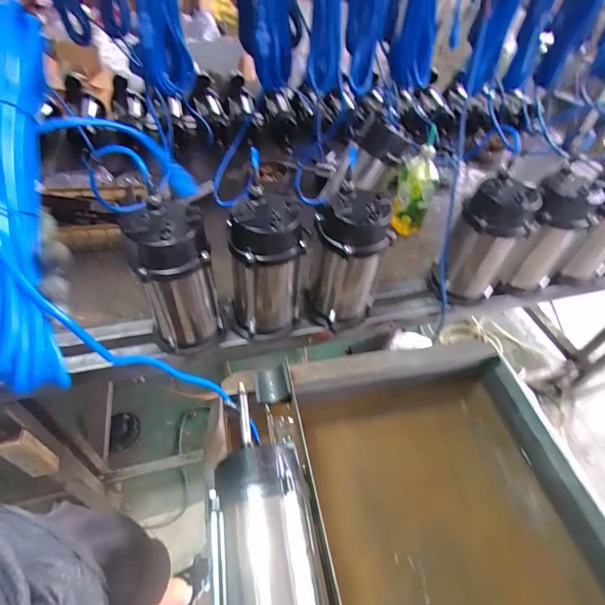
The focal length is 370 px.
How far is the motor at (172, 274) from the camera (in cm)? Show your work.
Edge pixels: (150, 196), (191, 348)
Physical span ≈ 26.9 cm
Span in pixels = √((191 - 150)² + (348 - 196)²) = 157 px
Depth = focal length × physical span / span in pixels = 370 × 26.9 / 157 = 63.4 cm
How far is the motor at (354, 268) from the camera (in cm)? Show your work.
Edge pixels: (354, 189), (333, 331)
Physical span ≈ 27.1 cm
Span in pixels = √((354 - 333)² + (331 - 189)²) = 144 px
Depth = focal length × physical span / span in pixels = 370 × 27.1 / 144 = 69.6 cm
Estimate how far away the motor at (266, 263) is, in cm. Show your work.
Edge pixels: (260, 191), (272, 334)
Physical span ≈ 26.0 cm
Span in pixels = √((272 - 260)² + (334 - 191)²) = 144 px
Depth = focal length × physical span / span in pixels = 370 × 26.0 / 144 = 66.8 cm
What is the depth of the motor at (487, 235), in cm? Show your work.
Edge pixels: (529, 183), (448, 296)
Physical span ≈ 28.3 cm
Span in pixels = √((529 - 448)² + (296 - 183)²) = 139 px
Depth = focal length × physical span / span in pixels = 370 × 28.3 / 139 = 75.3 cm
